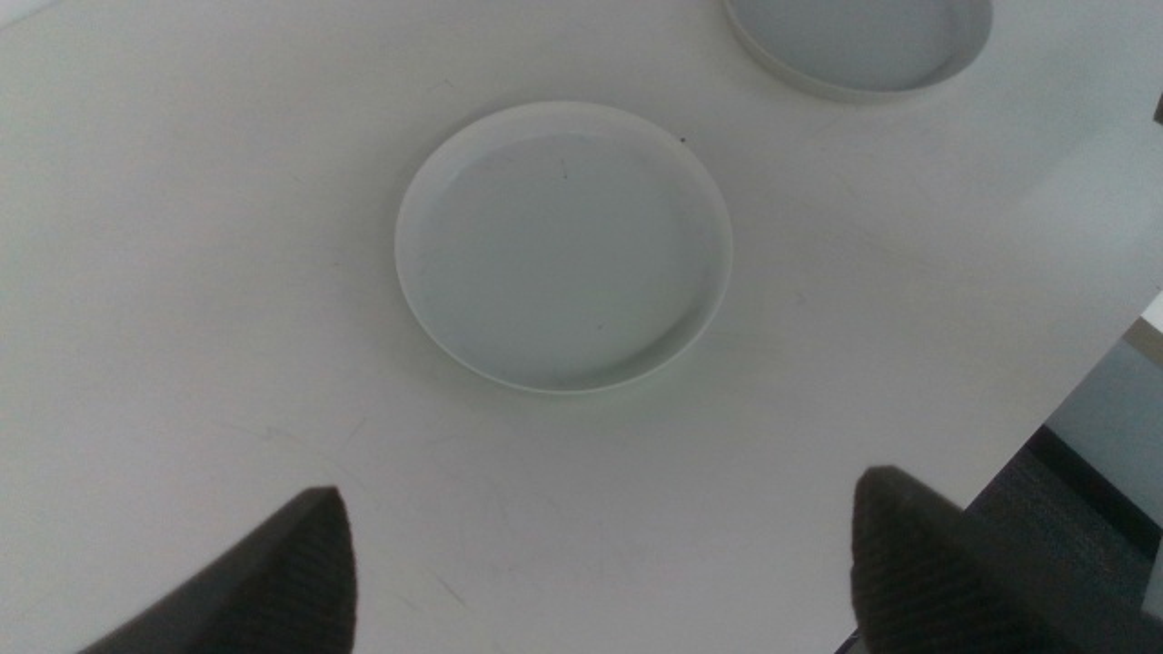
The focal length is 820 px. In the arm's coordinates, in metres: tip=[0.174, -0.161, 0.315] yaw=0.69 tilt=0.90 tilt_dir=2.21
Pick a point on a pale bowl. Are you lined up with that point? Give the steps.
Pale bowl: at (564, 244)
Spot straight below the gripper: below the image
Gap right in the image: about 0.003 m
Gap up in the image: about 0.244 m
Image right, in the arm's axes = (cos(yaw), sin(yaw)) = (cos(0.69), sin(0.69)) = (0.771, 0.637)
Image up, in the arm's axes = (-sin(yaw), cos(yaw)) = (-0.637, 0.771)
Move = gap right * image right + gap up * image up = 0.003 * (0.771, 0.637) + 0.244 * (-0.637, 0.771) = (-0.153, 0.190) m
Goal = tip + move = (0.174, -0.161) + (-0.153, 0.190) = (0.021, 0.029) m
Length of the move = sqrt((-0.153)^2 + 0.190^2) = 0.244 m
Lined up (within 0.02 m)? 0.244 >= 0.02, so no
